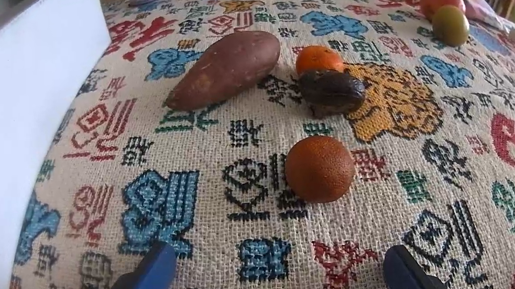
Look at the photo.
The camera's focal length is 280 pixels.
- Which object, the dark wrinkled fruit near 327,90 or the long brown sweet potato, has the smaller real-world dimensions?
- the dark wrinkled fruit
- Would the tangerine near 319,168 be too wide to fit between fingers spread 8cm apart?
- no
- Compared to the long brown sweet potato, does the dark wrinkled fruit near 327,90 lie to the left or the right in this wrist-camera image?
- right
